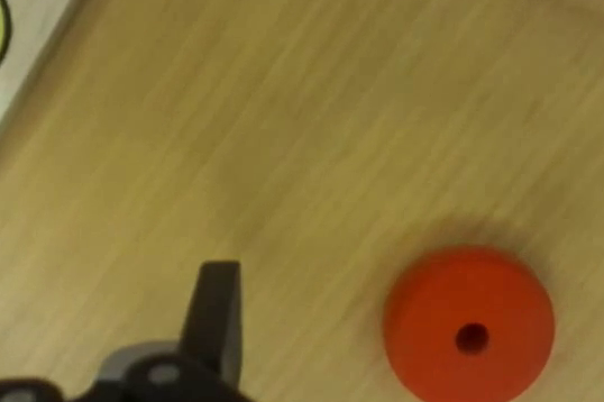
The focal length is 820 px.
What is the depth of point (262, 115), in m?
0.172
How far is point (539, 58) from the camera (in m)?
0.172
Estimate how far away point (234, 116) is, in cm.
17.1
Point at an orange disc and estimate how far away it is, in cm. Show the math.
Position in the image: (467, 307)
Edge pixels: (384, 329), (554, 329)
Apparent size = 554 − 384 = 170 px
Real size ≈ 3.7 cm
Distance from the camera = focal length × real size / apparent size = 820 × 3.7 / 170 = 17.8 cm
